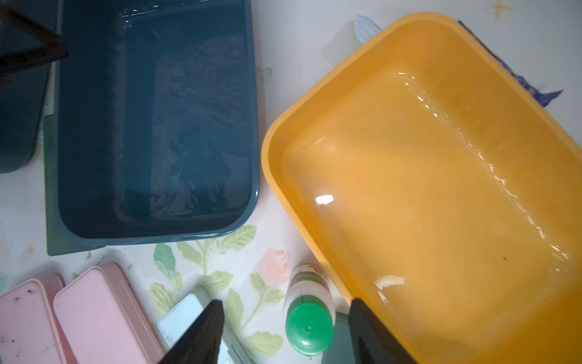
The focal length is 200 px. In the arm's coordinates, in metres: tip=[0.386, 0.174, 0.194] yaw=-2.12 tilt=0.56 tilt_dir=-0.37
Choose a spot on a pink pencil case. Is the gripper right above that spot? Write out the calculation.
Pink pencil case: pixel (108, 331)
Going straight down, the gripper lands at: (301, 242)
Error right in the picture ≈ -0.248 m
Error up in the picture ≈ -0.107 m
Picture right, in the arm's axes = (cos(yaw), sin(yaw)) = (cos(-2.12), sin(-2.12)) = (-0.522, -0.853)
Picture up, in the arm's axes = (-sin(yaw), cos(yaw)) = (0.853, -0.522)
Move = error right × picture right + error up × picture up = -0.248 × (-0.522, -0.853) + (-0.107) × (0.853, -0.522) = (0.038, 0.267) m
Goal = tip + move = (0.386, 0.174) + (0.038, 0.267) = (0.424, 0.441) m
Distance to move = √(0.038² + 0.267²) = 0.270 m
Lined up (within 0.02 m)? 0.270 ≥ 0.02, so no
